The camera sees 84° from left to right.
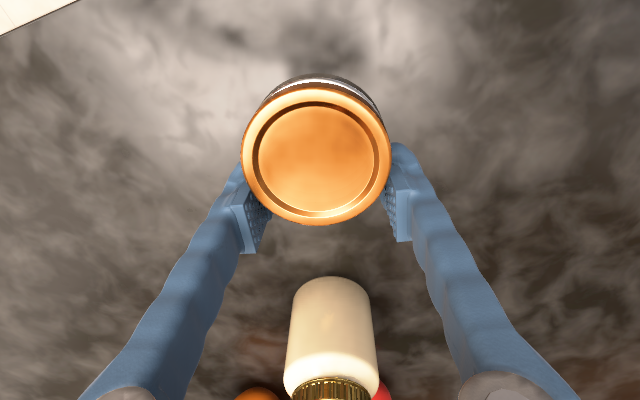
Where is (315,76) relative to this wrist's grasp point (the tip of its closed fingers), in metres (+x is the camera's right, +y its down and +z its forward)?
(-0.004, -0.040, -0.035)

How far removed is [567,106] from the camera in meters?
0.279

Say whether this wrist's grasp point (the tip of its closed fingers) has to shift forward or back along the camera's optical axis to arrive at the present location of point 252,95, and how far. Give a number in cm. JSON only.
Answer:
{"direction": "forward", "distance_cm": 10.5}

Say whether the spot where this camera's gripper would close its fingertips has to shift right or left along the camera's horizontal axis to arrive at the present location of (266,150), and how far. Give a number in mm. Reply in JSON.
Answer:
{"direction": "left", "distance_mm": 23}

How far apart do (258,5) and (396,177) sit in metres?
0.180

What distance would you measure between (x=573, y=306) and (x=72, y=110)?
0.531m

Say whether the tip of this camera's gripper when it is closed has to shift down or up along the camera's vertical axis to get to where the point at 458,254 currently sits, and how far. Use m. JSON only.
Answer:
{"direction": "down", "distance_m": 0.025}

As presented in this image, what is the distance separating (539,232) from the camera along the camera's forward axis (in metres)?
0.342

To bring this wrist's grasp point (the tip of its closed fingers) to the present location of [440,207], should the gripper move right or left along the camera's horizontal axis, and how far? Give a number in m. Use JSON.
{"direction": "right", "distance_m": 0.040}

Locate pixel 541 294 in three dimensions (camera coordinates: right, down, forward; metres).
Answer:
(0.240, 0.102, 0.384)

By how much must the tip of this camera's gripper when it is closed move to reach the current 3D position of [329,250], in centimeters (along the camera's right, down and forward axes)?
(0.8, 6.1, 18.4)

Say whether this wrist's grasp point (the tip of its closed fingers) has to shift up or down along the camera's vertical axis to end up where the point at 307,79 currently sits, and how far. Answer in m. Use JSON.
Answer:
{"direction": "up", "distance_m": 0.039}

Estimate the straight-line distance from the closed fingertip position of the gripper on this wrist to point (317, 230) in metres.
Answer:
0.176

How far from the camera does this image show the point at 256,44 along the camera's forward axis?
0.262 meters

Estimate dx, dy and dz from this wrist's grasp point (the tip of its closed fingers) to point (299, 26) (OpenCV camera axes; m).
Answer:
(-0.017, -0.116, 0.078)

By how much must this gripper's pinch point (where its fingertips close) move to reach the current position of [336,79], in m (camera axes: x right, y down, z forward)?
(0.005, -0.039, -0.036)

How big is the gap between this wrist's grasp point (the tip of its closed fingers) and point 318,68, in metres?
0.130

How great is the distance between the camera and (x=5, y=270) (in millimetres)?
389

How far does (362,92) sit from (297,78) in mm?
27

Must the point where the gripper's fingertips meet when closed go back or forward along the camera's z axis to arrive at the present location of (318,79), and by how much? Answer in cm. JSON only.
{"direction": "back", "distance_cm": 3.7}
